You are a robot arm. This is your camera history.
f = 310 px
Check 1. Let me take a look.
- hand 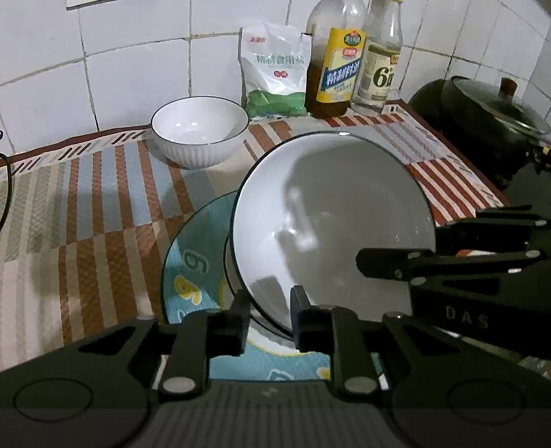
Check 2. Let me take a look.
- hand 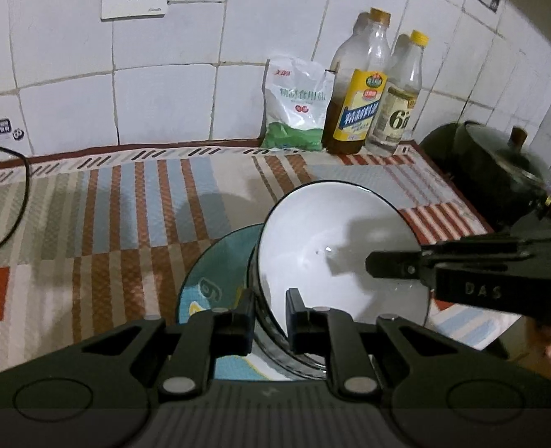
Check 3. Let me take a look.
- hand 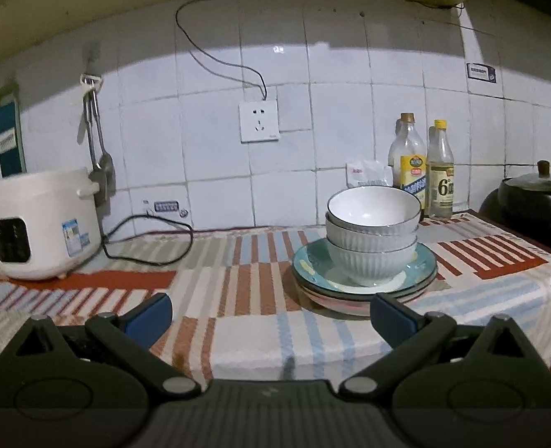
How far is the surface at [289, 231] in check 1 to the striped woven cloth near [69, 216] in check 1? 26.9 centimetres
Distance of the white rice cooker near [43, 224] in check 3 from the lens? 44.3 centimetres
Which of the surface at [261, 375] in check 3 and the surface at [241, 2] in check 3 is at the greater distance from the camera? the surface at [241, 2] in check 3
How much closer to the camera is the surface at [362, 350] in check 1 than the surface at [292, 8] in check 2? 29.0 centimetres
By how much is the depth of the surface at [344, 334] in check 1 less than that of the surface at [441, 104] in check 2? 52.0 centimetres
